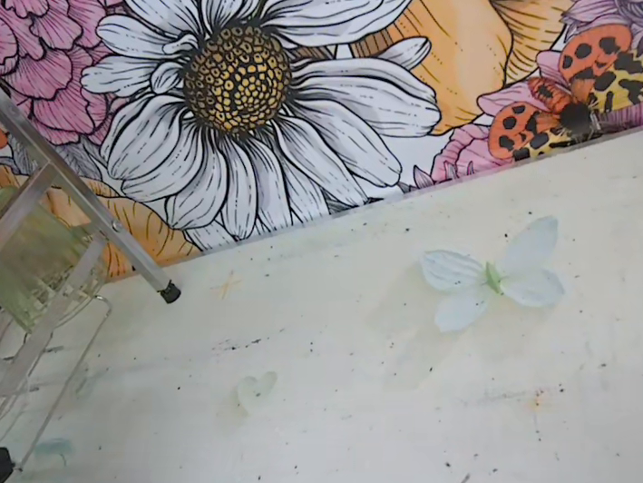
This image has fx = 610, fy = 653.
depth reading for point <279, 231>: 629 millimetres.
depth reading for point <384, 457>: 354 millimetres.
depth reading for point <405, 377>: 388 millimetres.
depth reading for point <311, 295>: 496 millimetres.
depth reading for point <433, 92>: 498 millimetres.
